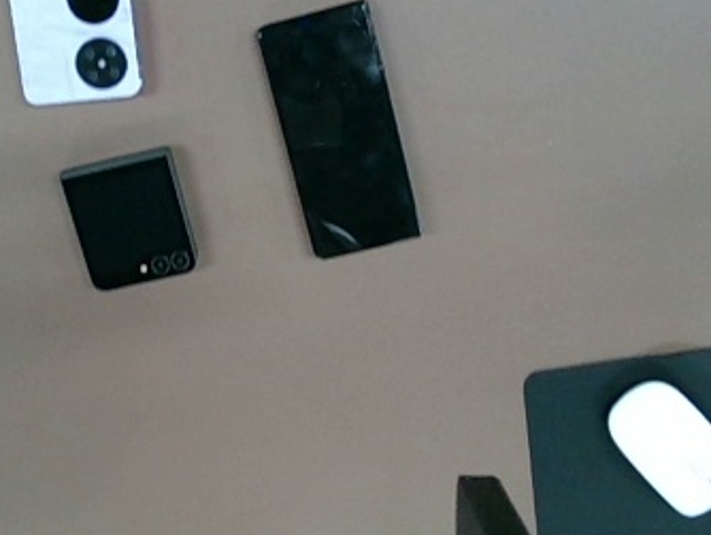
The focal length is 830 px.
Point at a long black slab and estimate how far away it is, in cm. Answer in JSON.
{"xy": [337, 124], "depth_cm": 52.7}
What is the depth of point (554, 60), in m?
0.522
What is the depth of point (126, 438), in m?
0.579
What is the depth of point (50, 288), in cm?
55.5
